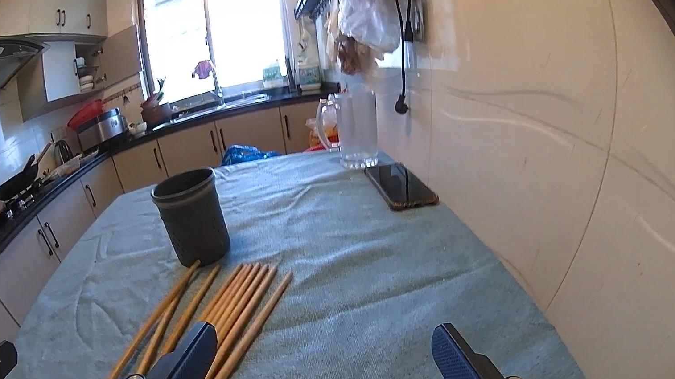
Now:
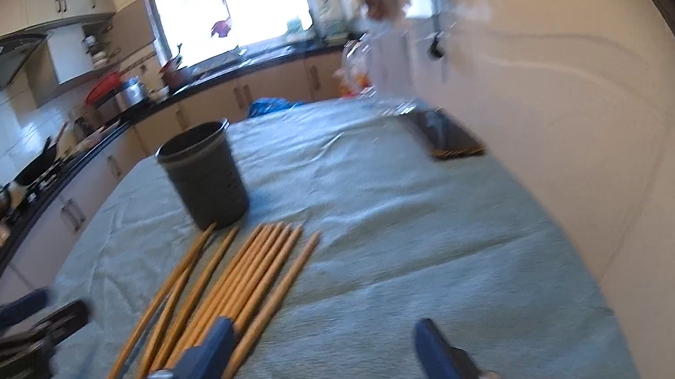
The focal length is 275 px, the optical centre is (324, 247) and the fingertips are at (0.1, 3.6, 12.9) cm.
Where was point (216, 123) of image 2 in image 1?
[206, 170]
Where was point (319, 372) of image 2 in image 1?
out of view
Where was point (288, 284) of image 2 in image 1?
[266, 313]
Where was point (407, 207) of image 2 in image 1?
[368, 251]
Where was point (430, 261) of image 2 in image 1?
[387, 294]
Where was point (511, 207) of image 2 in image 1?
[458, 248]
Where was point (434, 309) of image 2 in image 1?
[390, 331]
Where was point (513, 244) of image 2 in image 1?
[459, 278]
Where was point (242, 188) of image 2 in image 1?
[224, 231]
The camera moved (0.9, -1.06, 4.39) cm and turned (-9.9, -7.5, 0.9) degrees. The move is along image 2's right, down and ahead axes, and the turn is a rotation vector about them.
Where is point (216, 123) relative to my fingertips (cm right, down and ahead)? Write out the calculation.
Same point in image 1: (206, 170)
Lens distortion: too large to triangulate
Depth ~ 25.7 cm
Right of the camera ~ -11.7 cm
Down from the camera ~ -13.4 cm
From the fingertips = (right, down, depth) - fingertips = (-11.7, -13.4, 25.7) - (0.1, 3.6, 12.9) = (-11.8, -17.0, 12.8) cm
If I closed now, would that point be between the fingertips? no
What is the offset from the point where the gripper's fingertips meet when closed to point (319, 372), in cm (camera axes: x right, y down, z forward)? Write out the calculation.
Same point in image 1: out of view, so can't triangulate
Depth ~ 15.9 cm
Right of the camera ~ -0.3 cm
Down from the camera ~ 7.9 cm
From the fingertips = (right, down, depth) - fingertips = (-0.3, 7.9, 15.9) - (0.1, 3.6, 12.9) = (-0.4, 4.3, 3.0) cm
If I closed now, would that point be between the fingertips? no
